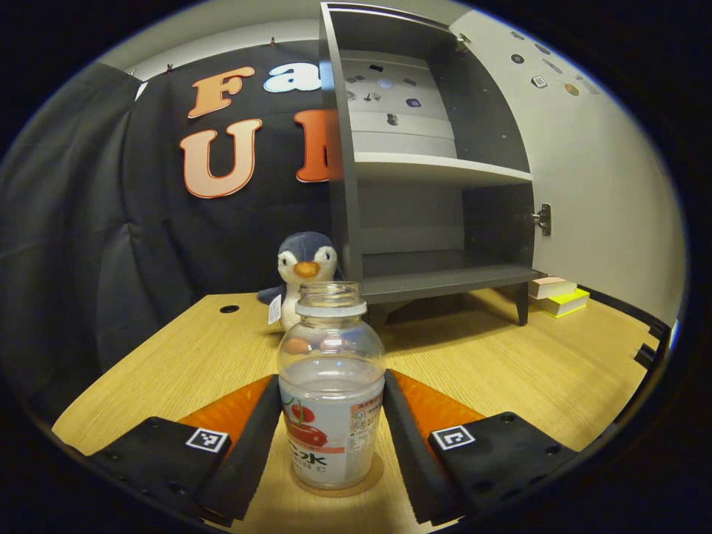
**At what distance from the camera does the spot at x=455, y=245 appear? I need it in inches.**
23.6 in.

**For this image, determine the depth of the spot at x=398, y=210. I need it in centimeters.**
55.2 cm.

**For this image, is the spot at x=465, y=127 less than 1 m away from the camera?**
Yes.

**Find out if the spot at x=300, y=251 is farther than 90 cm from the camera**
No.

